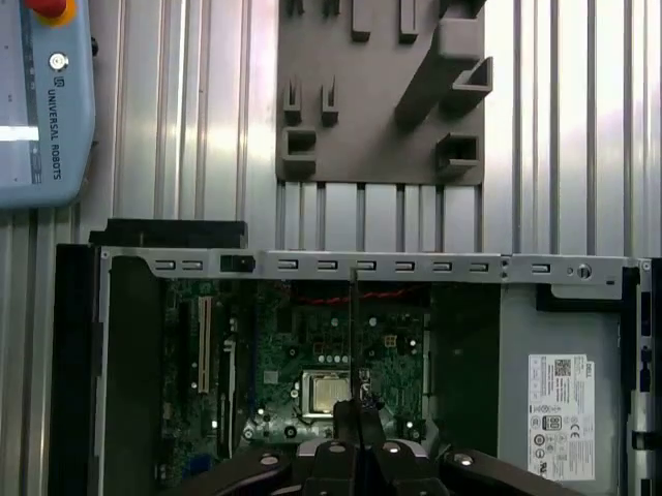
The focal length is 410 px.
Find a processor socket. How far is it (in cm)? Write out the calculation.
Position in the image: (325, 388)
Edges: (325, 371), (325, 417)
Apparent span = 417 - 371 = 46 px
Actual span ≈ 4.2 cm
Distance from the camera = focal length * actual span / apparent span = 410 * 4.2 / 46 = 37.4 cm
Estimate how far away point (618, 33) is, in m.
0.423
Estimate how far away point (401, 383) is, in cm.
39.1
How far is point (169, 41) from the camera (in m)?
0.400
